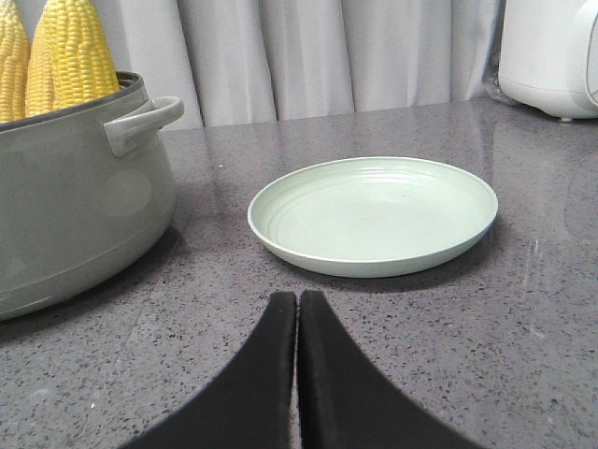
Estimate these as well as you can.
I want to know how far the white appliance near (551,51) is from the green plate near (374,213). 33.7 cm
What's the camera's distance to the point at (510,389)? 23.0 cm
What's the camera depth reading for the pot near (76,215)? 30.2 cm
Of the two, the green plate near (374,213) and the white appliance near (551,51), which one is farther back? the white appliance
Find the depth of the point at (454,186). 40.0 cm
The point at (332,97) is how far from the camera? 75.3 cm
